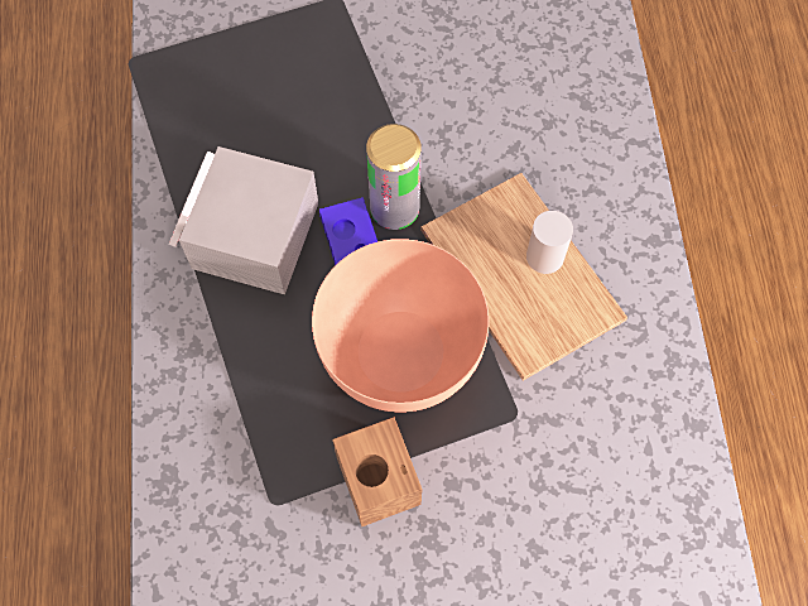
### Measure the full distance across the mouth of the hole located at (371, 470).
30 millimetres

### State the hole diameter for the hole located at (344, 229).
24 millimetres

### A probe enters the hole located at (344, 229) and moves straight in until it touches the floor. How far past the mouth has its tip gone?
7 millimetres

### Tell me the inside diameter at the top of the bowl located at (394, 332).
165 millimetres

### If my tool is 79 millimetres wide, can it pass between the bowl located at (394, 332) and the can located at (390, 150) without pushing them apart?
Nope

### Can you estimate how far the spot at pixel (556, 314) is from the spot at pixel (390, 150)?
242 millimetres

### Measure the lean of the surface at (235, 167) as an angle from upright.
90°

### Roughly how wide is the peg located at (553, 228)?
40 millimetres

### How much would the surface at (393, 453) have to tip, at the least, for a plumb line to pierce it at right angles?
0°

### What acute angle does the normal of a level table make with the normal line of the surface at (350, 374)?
49°

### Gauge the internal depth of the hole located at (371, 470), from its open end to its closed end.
37 millimetres

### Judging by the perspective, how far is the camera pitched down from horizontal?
67°

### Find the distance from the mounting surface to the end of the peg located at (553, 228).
66 millimetres

